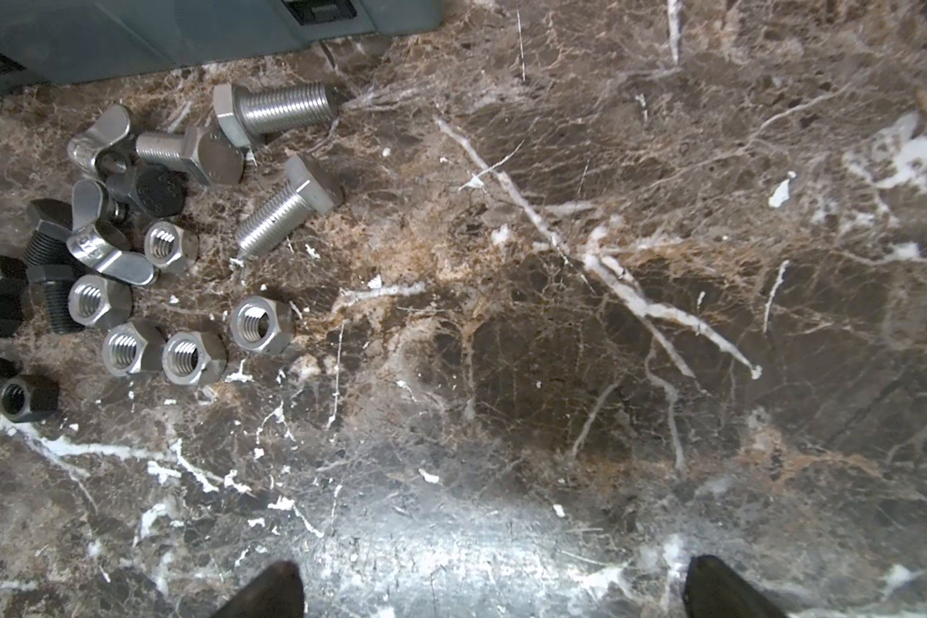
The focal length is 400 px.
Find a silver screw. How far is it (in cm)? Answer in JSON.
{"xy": [313, 194], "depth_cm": 17.3}
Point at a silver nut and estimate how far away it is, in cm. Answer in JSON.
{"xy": [261, 317], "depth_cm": 19.4}
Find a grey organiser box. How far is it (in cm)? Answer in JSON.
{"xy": [135, 28], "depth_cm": 18.2}
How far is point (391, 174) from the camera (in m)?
0.189
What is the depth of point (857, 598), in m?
0.148
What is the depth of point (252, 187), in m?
0.202
